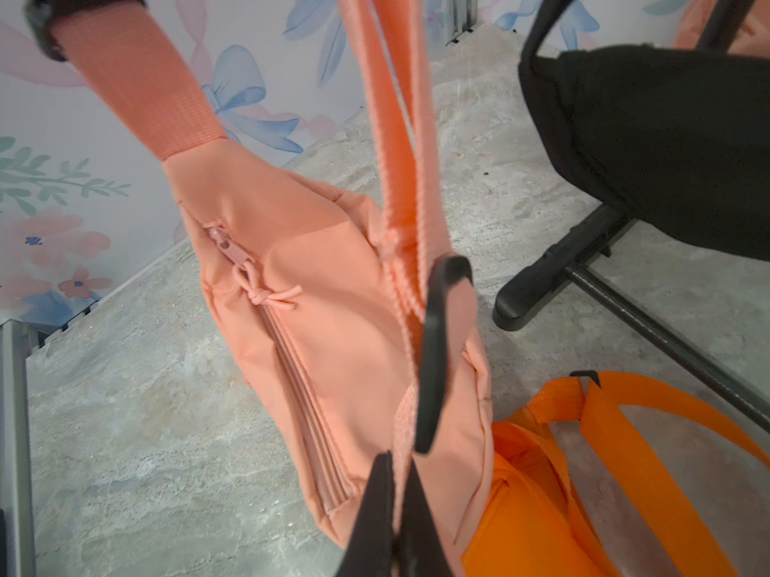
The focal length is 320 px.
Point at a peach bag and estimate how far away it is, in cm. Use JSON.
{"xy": [316, 269], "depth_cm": 21.7}
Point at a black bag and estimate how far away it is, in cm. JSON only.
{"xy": [730, 149], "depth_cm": 13.8}
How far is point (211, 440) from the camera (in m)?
0.274
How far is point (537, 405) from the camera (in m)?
0.212
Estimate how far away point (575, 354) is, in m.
0.247
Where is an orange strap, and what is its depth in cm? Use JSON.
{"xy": [624, 451], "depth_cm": 18.1}
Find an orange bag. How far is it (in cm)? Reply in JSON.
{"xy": [534, 535], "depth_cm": 18.8}
